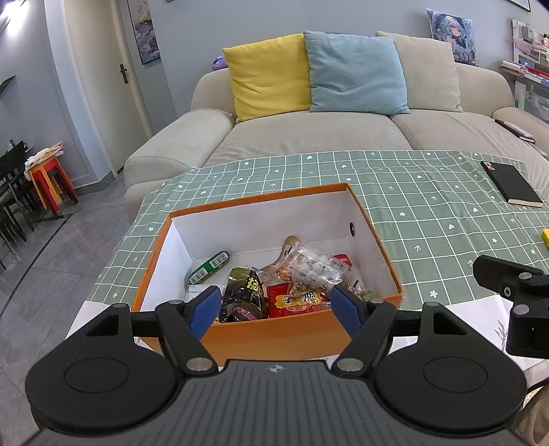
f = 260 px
Less than 24 inches between the lens and the beige sofa at [308, 137]? Don't guess: give 'NOT_FOUND' if it isn't shown.
Answer:
no
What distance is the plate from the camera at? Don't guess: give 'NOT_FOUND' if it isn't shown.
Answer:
NOT_FOUND
Locate the orange box with one point. Don't guess: give 'NOT_FOUND' if it isn't shown.
Answer:
[240, 333]
Is the spot at pixel [89, 174] less than 30 inches away from where the picture was taken?
Answer:
no
Where in the image can you see the green checked tablecloth? Don't guess: give 'NOT_FOUND' if it isn't shown.
Answer:
[429, 220]
Does the dark bag or the spot at pixel [277, 331] sit farther from the camera? Don't guess: give 'NOT_FOUND' if it isn't shown.
Answer:
the dark bag
